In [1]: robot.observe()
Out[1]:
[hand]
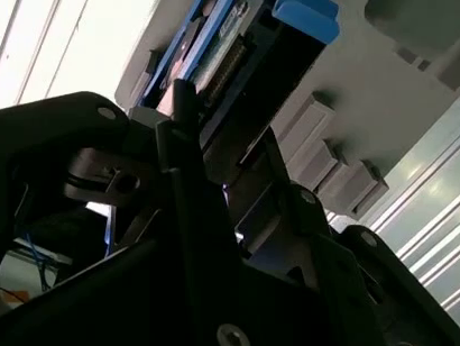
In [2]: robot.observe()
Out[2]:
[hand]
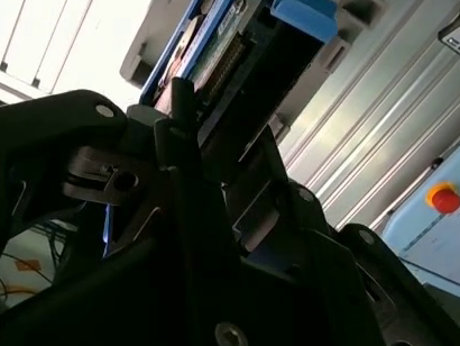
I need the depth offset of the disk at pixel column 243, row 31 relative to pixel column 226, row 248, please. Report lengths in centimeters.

The disk at pixel column 243, row 31 is 4.6 cm farther back.

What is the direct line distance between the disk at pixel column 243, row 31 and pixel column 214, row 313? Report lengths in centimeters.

My estimate is 8.8 cm.

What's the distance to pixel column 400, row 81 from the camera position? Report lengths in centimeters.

Its depth is about 52.2 cm.

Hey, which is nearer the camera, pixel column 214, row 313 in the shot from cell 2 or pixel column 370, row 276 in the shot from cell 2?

Pixel column 214, row 313 in the shot from cell 2.

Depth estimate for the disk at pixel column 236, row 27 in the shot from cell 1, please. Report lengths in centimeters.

Approximately 14.1 cm.

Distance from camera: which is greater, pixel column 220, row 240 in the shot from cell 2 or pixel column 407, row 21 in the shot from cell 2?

Farther: pixel column 407, row 21 in the shot from cell 2

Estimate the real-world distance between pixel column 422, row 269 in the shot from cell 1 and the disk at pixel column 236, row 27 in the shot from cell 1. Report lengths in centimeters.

Around 34.4 cm, point to point.

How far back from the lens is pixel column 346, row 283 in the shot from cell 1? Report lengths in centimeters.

It's about 9.4 cm away.

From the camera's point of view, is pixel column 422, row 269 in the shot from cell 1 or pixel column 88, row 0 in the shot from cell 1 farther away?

My answer is pixel column 422, row 269 in the shot from cell 1.

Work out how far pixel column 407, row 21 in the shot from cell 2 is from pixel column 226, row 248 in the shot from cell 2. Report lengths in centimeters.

47.5 cm or so.

